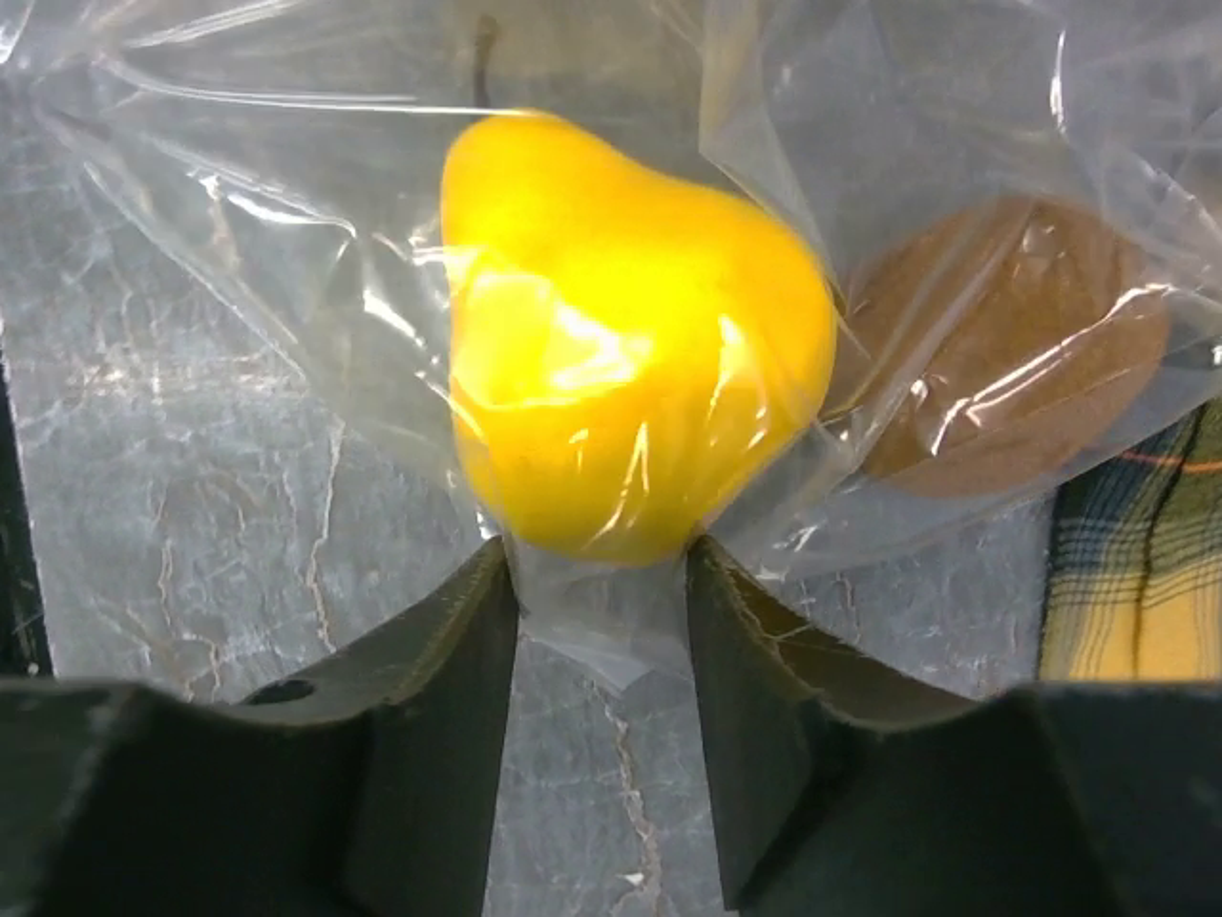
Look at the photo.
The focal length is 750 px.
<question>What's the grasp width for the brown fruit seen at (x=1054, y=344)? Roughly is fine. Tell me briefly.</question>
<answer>7 centimeters wide.</answer>
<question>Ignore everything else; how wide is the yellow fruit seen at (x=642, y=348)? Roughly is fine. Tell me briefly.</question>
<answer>6 centimeters</answer>
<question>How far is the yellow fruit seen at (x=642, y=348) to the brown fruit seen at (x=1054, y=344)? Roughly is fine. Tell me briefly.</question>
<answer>That's roughly 12 centimeters.</answer>
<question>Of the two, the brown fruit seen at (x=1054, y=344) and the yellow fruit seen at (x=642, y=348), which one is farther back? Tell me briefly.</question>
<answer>It would be the brown fruit.</answer>
